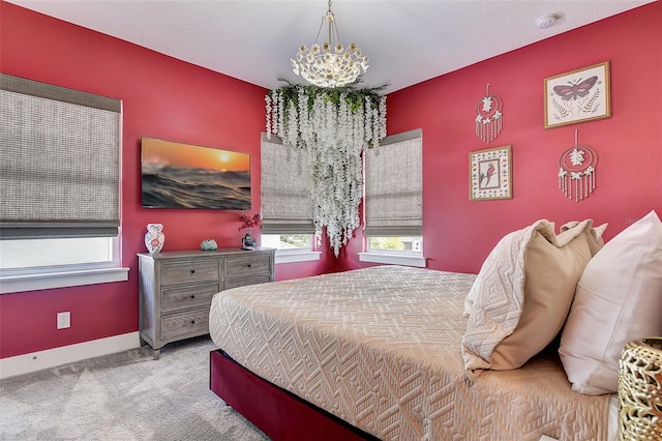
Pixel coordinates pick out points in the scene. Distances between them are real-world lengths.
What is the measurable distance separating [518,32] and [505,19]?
293mm

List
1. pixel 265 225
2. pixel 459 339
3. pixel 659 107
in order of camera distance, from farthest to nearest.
1. pixel 265 225
2. pixel 659 107
3. pixel 459 339

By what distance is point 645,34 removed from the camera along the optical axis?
259 cm

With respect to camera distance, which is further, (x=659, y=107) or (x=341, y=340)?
(x=659, y=107)

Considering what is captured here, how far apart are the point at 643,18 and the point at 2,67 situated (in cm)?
487

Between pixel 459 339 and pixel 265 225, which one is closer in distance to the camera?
pixel 459 339

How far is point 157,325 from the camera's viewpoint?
2.83 meters

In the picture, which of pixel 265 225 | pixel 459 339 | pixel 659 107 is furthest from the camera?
pixel 265 225

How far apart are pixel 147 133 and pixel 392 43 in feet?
8.07

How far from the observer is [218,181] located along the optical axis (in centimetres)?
365

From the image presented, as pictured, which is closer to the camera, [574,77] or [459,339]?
[459,339]

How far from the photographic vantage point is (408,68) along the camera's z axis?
366 cm

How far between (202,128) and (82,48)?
115 cm

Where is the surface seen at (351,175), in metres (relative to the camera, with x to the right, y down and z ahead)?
(0.27, -0.60, 4.55)

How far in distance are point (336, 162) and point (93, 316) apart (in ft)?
10.0

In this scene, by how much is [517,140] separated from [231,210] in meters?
3.06

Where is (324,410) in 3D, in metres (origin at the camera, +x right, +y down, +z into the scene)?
(-0.03, 0.79, 1.41)

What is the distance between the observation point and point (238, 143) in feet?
12.8

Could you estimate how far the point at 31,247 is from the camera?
2.70 metres

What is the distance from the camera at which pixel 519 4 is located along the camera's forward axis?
258 centimetres

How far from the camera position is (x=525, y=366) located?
105cm

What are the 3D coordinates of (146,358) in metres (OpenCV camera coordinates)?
(-1.55, 1.16, 2.84)

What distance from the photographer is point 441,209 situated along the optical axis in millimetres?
3838
